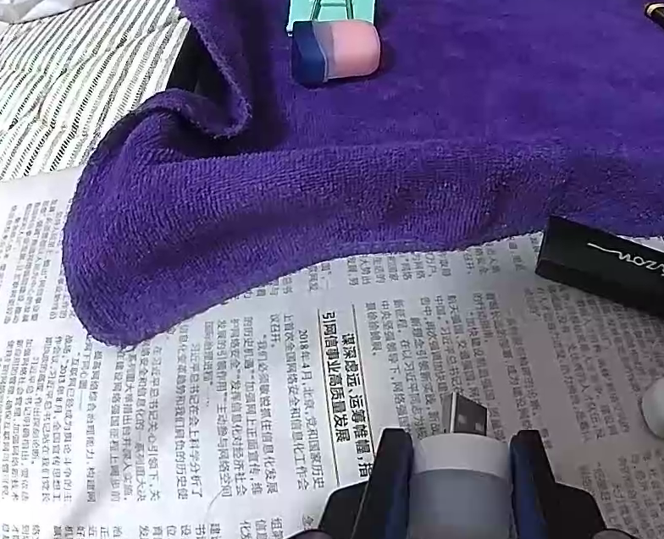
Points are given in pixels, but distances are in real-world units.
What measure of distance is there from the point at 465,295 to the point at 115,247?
0.338 ft

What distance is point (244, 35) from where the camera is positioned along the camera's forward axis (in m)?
0.21

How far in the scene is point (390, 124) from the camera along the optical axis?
192 millimetres

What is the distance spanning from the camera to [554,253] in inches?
5.77

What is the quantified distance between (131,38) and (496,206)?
0.788 ft

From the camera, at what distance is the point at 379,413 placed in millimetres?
131

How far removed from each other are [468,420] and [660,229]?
101 millimetres

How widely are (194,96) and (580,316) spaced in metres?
0.14

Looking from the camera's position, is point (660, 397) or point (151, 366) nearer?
point (660, 397)

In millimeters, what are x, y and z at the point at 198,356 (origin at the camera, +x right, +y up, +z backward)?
(-39, -24, -145)

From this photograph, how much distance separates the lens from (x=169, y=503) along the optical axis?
0.12 meters

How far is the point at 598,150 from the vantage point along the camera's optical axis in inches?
5.23

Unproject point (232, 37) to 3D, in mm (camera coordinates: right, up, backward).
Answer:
(-45, 93, -196)

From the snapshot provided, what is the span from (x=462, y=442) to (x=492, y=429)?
0.03 metres

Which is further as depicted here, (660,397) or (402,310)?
(402,310)

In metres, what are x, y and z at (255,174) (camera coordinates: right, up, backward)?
(-0.021, 0.025, -0.134)

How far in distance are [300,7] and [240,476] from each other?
8.20 inches

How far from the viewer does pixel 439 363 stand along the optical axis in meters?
0.14

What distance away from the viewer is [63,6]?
303mm

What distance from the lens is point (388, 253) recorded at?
161 millimetres

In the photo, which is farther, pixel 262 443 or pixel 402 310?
pixel 402 310
